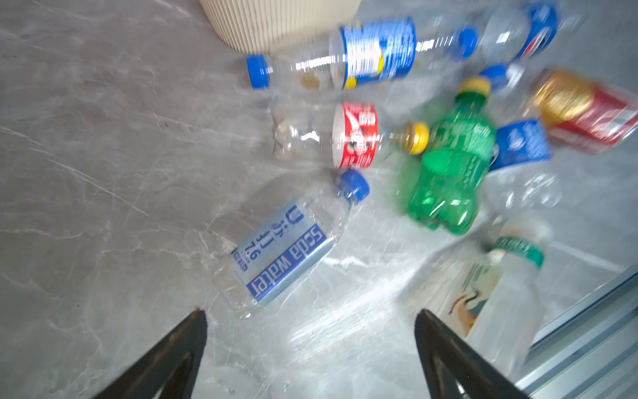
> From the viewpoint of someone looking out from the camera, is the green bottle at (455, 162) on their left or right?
Right
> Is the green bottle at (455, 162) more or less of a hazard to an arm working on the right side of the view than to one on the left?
More
